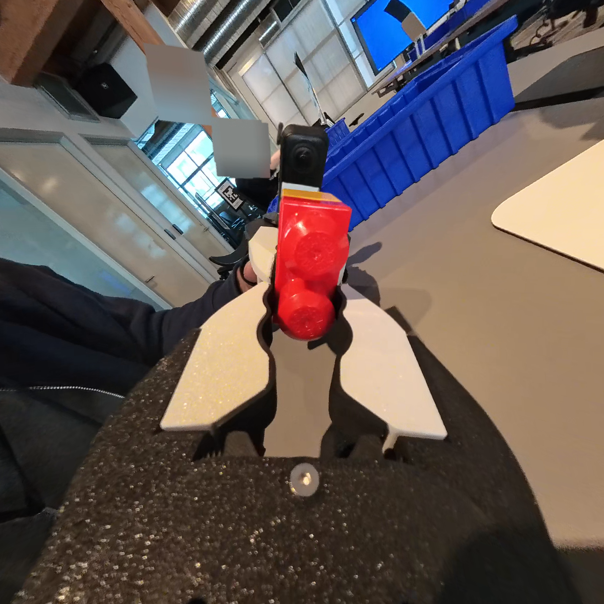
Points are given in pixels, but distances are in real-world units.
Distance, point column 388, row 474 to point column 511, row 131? 0.45 m
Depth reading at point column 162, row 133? 4.19 m
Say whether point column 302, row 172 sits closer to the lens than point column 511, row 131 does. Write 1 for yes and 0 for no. 1
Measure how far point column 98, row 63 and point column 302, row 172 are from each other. 4.86 m
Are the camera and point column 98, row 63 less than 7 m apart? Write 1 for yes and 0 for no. 1
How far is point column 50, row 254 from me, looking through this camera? 1.97 m
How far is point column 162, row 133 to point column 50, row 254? 3.30 m
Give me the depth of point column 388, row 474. 0.05 m
